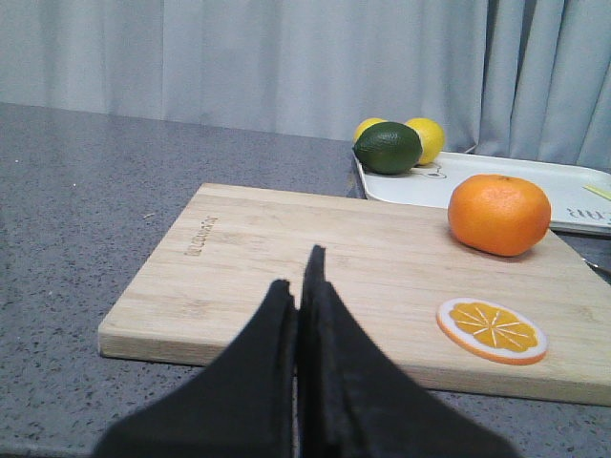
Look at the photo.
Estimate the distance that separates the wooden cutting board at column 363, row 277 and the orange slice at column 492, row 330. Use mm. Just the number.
85

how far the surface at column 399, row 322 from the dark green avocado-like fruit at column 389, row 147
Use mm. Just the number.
340

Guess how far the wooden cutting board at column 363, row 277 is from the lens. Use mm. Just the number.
311

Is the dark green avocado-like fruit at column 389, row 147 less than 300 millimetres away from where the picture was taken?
no

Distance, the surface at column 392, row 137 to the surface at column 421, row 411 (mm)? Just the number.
530

